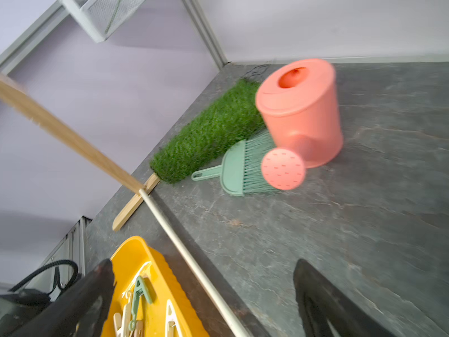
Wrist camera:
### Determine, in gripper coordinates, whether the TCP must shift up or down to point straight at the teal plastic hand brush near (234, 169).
down

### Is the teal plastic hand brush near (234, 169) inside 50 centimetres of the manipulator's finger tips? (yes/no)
yes

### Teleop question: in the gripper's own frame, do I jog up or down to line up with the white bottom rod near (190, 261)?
down

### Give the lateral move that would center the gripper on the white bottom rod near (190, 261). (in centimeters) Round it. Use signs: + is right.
-2

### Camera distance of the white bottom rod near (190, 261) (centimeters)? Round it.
30

